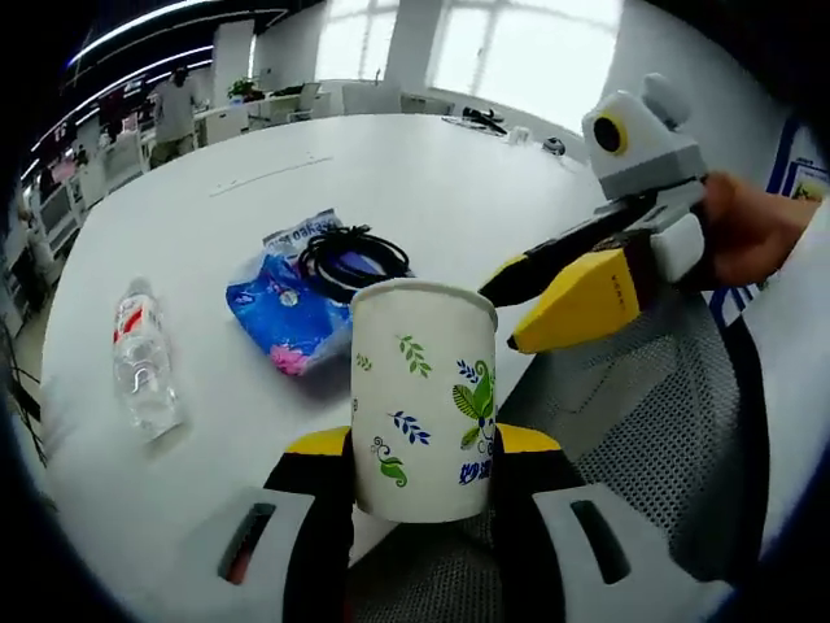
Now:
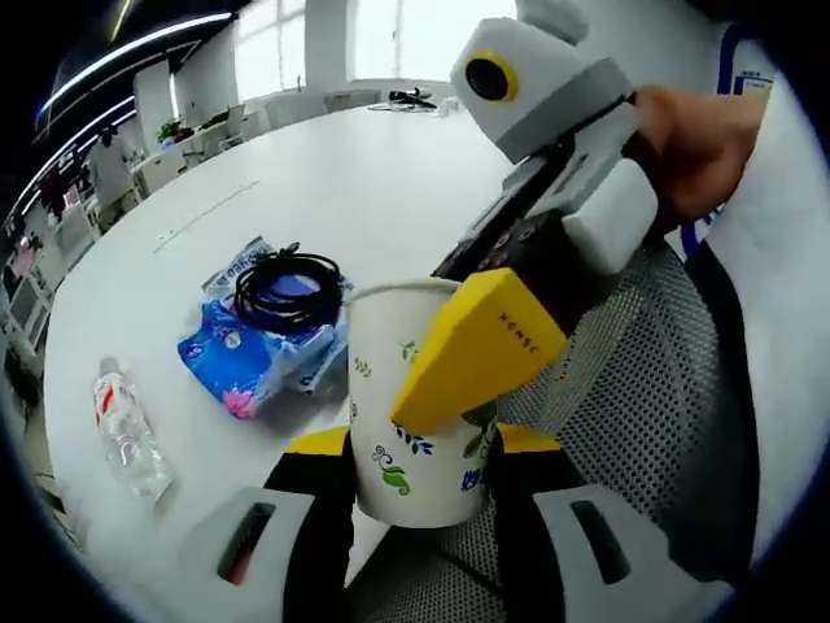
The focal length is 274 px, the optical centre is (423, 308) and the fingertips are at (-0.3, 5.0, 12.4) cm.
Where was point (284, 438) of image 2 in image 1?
[323, 407]
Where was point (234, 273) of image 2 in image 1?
[299, 236]
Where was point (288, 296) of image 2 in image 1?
[360, 271]
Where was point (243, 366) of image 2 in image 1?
[296, 326]
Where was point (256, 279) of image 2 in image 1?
[324, 247]
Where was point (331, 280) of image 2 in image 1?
[399, 269]
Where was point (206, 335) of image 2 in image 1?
[260, 287]
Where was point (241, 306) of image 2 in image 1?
[305, 269]
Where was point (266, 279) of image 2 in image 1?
[334, 250]
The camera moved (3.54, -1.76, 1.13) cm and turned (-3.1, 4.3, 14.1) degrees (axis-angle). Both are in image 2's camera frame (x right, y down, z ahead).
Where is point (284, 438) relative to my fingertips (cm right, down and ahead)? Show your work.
Same point in image 1: (323, 407)
Lens distortion: too large to triangulate
Estimated depth ≈ 17.2 cm
Right of the camera ≈ -10.6 cm
Down from the camera ≈ 9.8 cm
Offset = (right, down, depth) − fingertips = (-10.6, 9.8, 17.2) − (-0.3, 5.0, 12.4) = (-10.3, 4.8, 4.8) cm
Would closing now pinch that exact spot? no
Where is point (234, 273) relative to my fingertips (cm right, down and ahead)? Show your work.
Same point in image 1: (299, 236)
Lens distortion: too large to triangulate
Estimated depth ≈ 25.8 cm
Right of the camera ≈ -21.8 cm
Down from the camera ≈ -4.1 cm
Offset = (right, down, depth) − fingertips = (-21.8, -4.1, 25.8) − (-0.3, 5.0, 12.4) = (-21.5, -9.1, 13.4) cm
Would closing now pinch that exact spot? no
